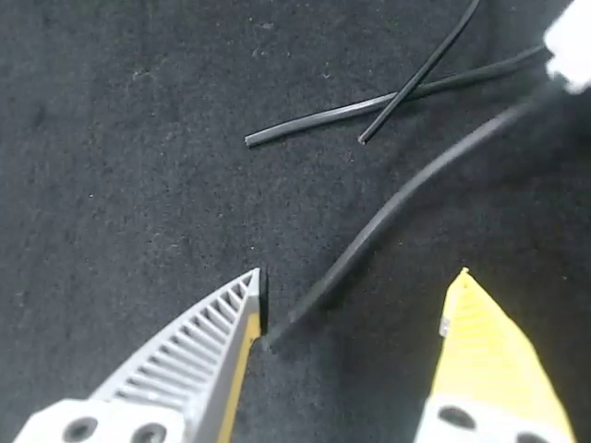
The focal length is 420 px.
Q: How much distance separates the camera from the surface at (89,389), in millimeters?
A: roughly 157 mm
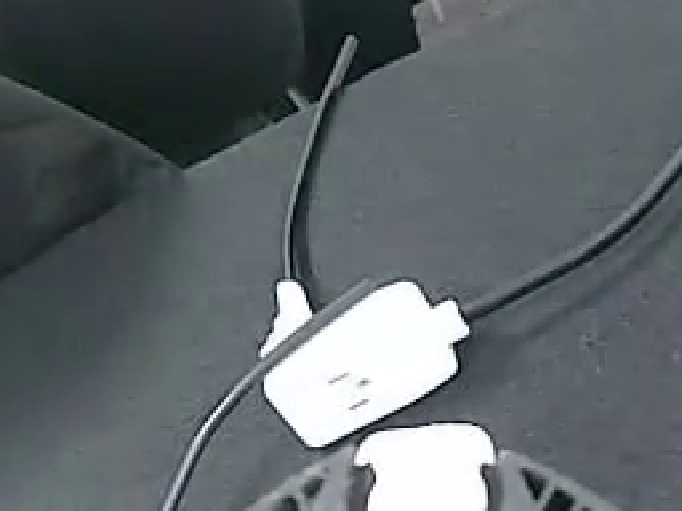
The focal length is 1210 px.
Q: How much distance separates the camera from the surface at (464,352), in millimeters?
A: roughly 341 mm
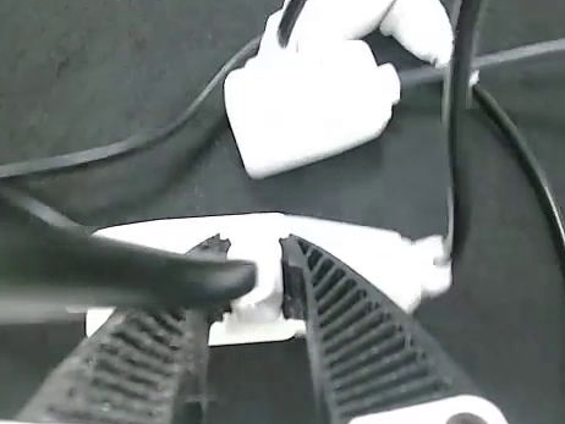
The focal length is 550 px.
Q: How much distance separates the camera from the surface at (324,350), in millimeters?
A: roughly 97 mm
